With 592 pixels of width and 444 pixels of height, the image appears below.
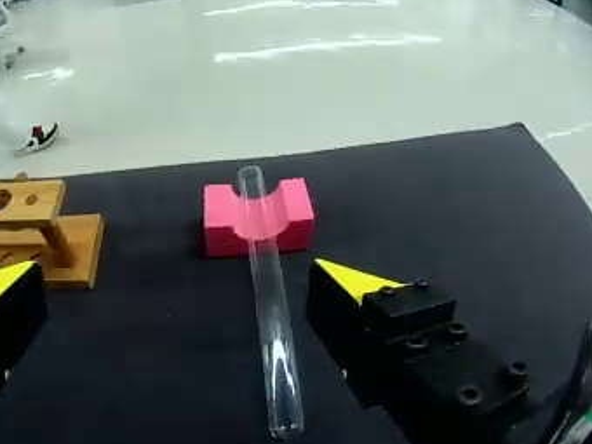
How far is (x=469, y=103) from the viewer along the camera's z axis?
201.6cm

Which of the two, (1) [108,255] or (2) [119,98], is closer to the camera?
(1) [108,255]

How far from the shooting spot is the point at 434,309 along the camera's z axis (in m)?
0.08

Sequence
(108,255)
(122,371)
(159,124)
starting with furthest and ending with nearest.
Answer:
(159,124), (108,255), (122,371)

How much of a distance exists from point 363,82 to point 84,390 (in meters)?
2.17

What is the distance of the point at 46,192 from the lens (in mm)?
193

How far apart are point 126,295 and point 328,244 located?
0.16m

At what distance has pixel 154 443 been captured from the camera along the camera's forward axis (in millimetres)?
182

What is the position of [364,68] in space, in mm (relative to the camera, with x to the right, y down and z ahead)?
(480, -936, 2195)

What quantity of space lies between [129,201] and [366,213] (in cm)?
21.0

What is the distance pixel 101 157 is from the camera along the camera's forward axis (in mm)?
1500

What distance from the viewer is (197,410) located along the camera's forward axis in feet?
0.66

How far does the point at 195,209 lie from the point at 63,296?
13.3 cm

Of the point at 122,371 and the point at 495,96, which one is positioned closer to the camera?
the point at 122,371

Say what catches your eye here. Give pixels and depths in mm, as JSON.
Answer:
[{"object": "dark tabletop", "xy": [141, 413], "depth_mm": 193}, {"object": "pink block", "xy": [227, 222], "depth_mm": 258}, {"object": "test tube", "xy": [270, 326], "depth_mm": 244}]

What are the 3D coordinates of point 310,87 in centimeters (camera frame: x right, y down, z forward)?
(10.5, -74.8, 200.6)

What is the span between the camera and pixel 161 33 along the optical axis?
2.44m

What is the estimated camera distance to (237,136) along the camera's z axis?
1.68m
